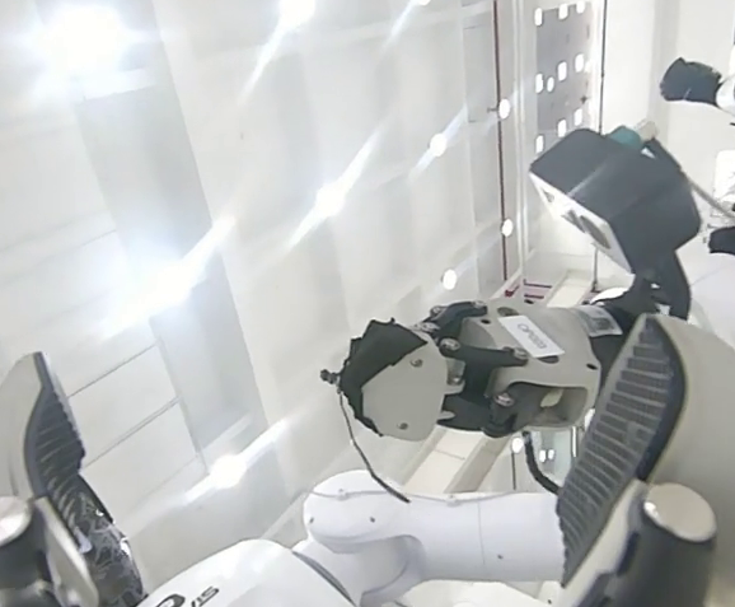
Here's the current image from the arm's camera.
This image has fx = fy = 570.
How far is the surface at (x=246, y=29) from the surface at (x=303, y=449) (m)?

3.89m

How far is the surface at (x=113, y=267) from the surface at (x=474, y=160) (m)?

4.64m

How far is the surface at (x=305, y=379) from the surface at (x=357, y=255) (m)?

1.40m

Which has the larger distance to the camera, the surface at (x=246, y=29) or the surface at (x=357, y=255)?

The surface at (x=357, y=255)

